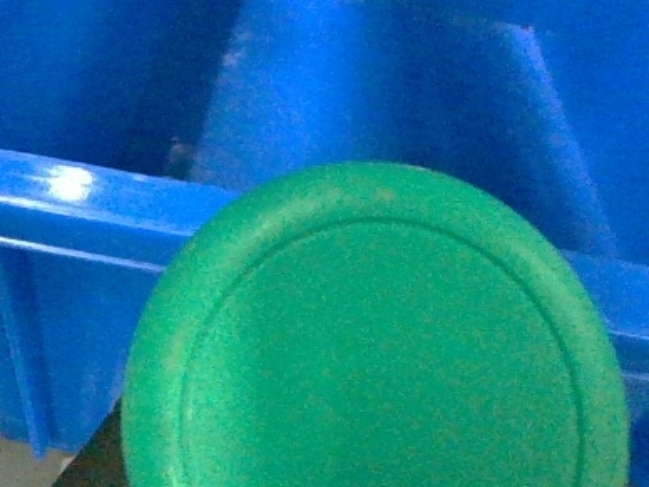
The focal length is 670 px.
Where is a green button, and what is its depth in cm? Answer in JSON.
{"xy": [375, 360], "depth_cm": 6.6}
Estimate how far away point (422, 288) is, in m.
0.066
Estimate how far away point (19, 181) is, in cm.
15.2
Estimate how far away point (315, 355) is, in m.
0.066
